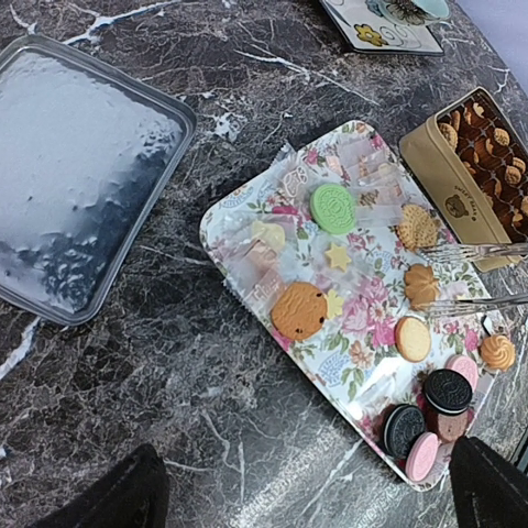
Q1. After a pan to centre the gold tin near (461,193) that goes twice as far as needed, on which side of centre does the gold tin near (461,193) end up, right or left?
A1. left

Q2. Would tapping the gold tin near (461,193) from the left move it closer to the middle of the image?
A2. no

